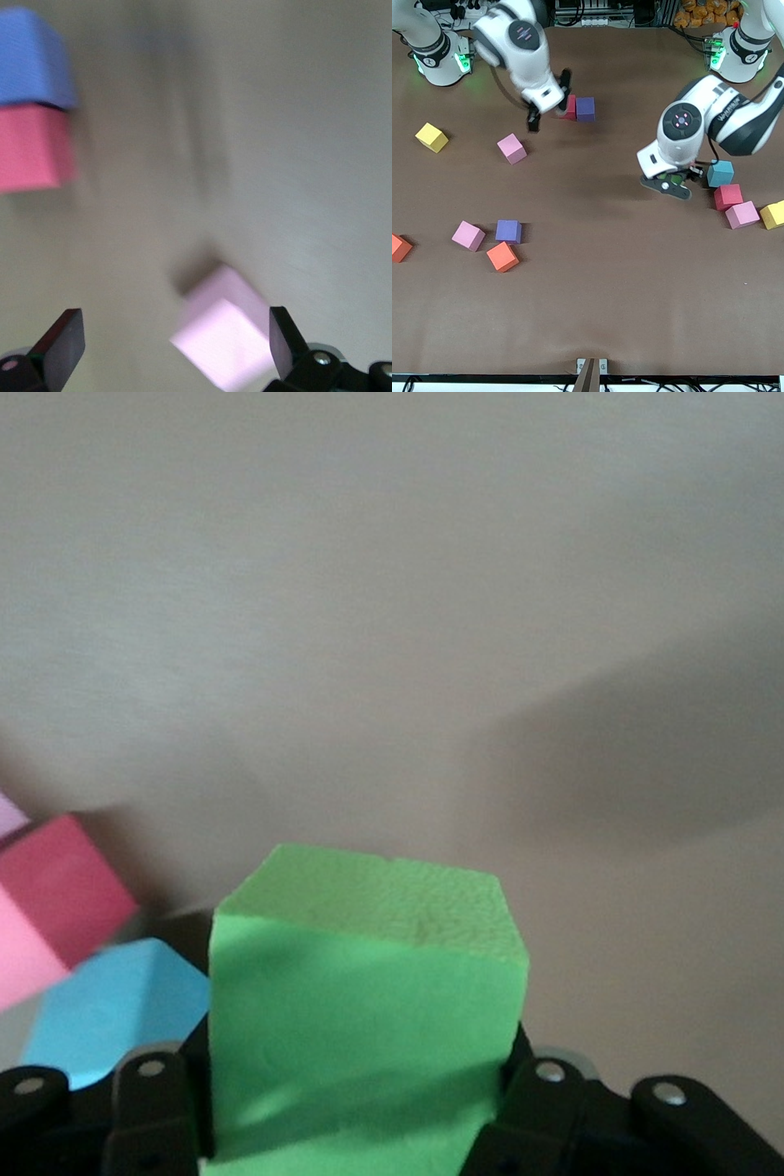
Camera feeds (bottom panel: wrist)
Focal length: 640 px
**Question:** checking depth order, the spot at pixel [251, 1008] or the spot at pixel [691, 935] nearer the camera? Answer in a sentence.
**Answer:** That's the spot at pixel [251, 1008].

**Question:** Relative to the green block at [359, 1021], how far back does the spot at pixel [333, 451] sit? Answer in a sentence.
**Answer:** That's about 13.3 centimeters.

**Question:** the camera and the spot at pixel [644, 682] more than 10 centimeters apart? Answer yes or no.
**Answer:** yes

